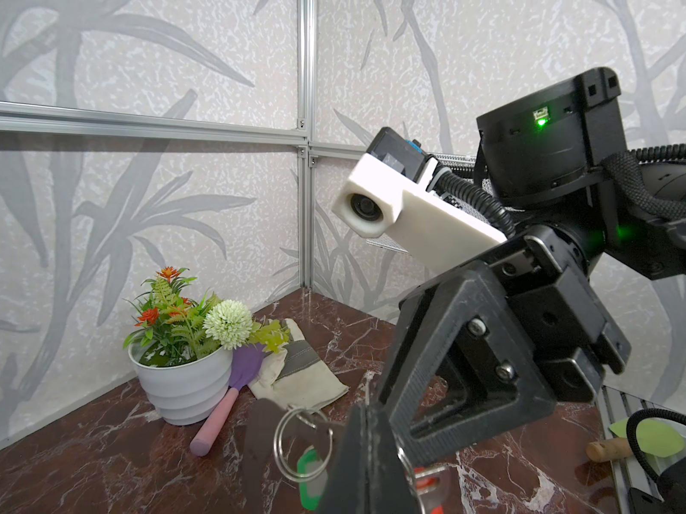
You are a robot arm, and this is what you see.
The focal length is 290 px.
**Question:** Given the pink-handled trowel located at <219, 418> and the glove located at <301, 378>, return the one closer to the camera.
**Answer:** The pink-handled trowel

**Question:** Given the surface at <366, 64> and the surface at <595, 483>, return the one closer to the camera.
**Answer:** The surface at <595, 483>

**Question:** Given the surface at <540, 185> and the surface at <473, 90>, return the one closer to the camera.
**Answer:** The surface at <540, 185>

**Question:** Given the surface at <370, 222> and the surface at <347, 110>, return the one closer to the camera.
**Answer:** The surface at <370, 222>

